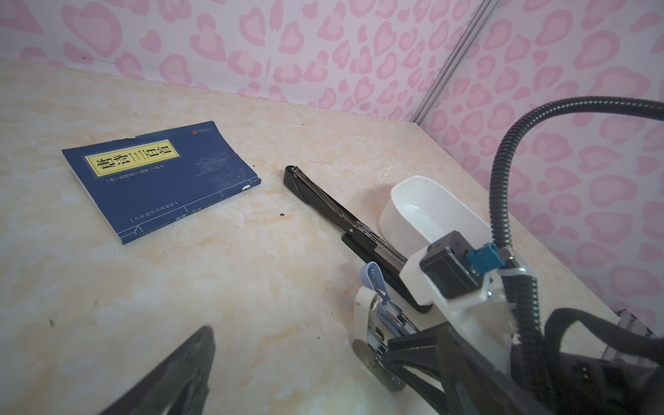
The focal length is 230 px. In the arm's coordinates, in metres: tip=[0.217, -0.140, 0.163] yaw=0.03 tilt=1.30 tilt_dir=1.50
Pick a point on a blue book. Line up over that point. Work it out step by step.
Blue book: pixel (153, 177)
Where the gripper would land: (255, 410)
Error right in the picture: about -0.171 m
Error up in the picture: about 0.204 m
Picture right, in the arm's axes = (cos(yaw), sin(yaw)) = (cos(0.03), sin(0.03)) = (1.000, 0.030)
Picture up, in the arm's axes = (-sin(yaw), cos(yaw)) = (-0.030, 1.000)
Move = error right * picture right + error up * picture up = -0.171 * (1.000, 0.030) + 0.204 * (-0.030, 1.000) = (-0.177, 0.199) m
Goal = tip + move = (0.217, -0.140) + (-0.177, 0.199) = (0.040, 0.059) m
Length of the move = sqrt((-0.177)^2 + 0.199^2) = 0.266 m
Lined up to begin with (within 0.02 m)? 0.266 >= 0.02, so no
